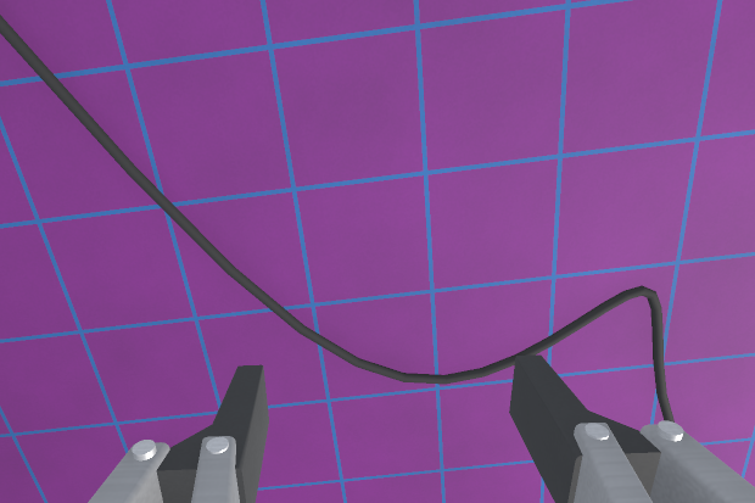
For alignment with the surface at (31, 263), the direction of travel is left.
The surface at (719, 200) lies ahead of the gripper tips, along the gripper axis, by 37 millimeters.
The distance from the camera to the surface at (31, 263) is 169 millimeters.
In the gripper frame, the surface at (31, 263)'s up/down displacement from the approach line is 22 millimeters up.
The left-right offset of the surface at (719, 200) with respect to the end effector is 105 millimeters to the right.
